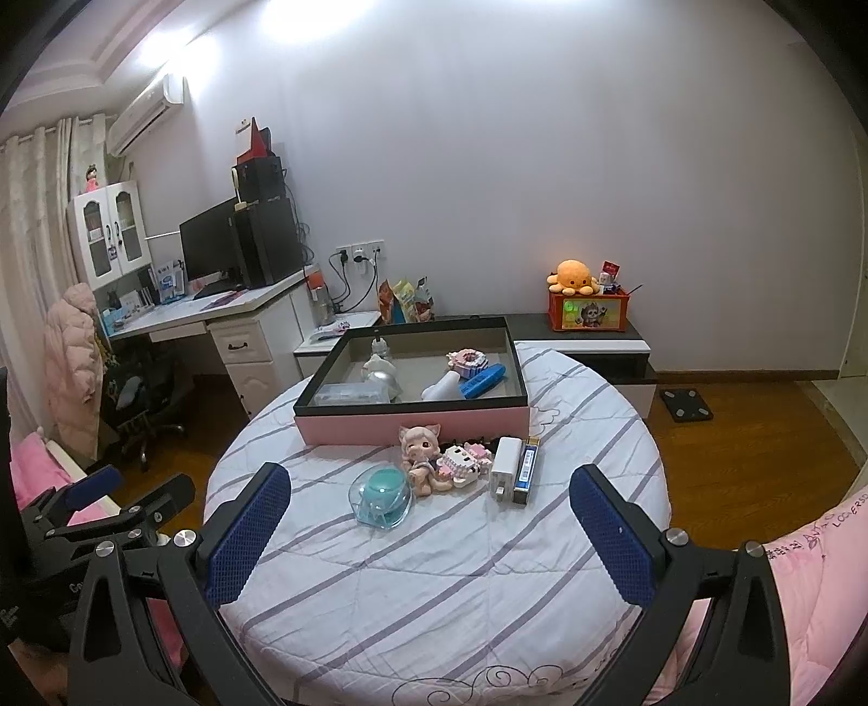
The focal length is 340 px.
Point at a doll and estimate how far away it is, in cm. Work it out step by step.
Location: (420, 449)
Edges: (416, 427), (431, 492)
Size in the image = √((431 − 416)² + (492 − 427)²) = 67 px
True size ≈ 7.1 cm
Distance from the camera = focal length × true size ÷ size in the image = 340 × 7.1 ÷ 67 = 36.0 cm
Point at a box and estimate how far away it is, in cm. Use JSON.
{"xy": [598, 312], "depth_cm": 121.0}
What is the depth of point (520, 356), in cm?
52.8
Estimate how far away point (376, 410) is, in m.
0.373
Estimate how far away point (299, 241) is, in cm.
144.8
